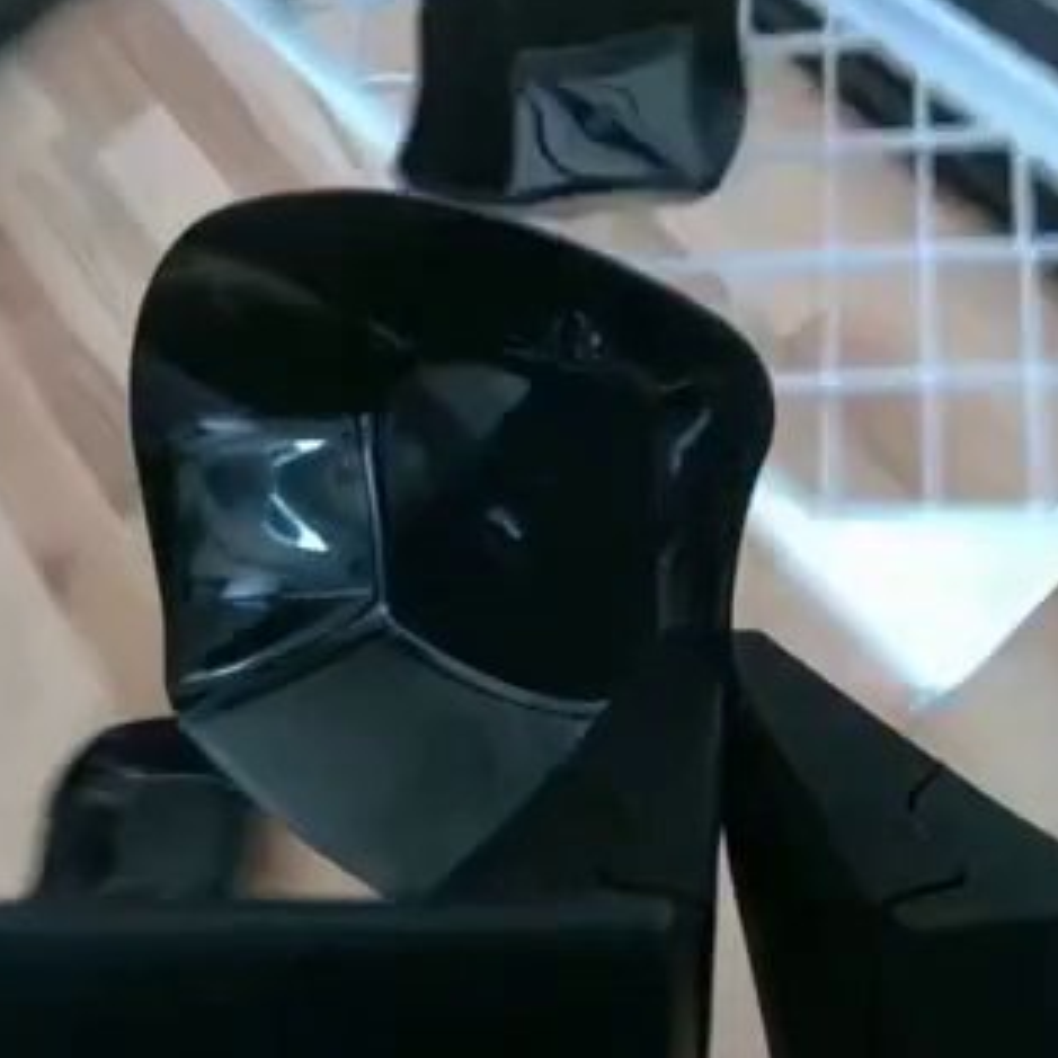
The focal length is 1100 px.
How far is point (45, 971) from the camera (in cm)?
3.4
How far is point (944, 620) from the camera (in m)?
0.252
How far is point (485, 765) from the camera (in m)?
0.126
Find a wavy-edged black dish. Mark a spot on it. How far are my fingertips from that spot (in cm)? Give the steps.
Where the fingertips would meet: pixel (718, 672), depth ≈ 10.9 cm
Wavy-edged black dish: pixel (579, 18), depth ≈ 31.4 cm
Ahead = object depth - fingertip depth = 31.4 - 10.9 = 20.5 cm
Right of the fingertips ≈ -2.0 cm
Down from the fingertips ≈ -15.2 cm
Straight-line distance = √(ahead² + right² + down²) = √(20.5² + (-2.0)² + (-15.2)²) = 25.6 cm
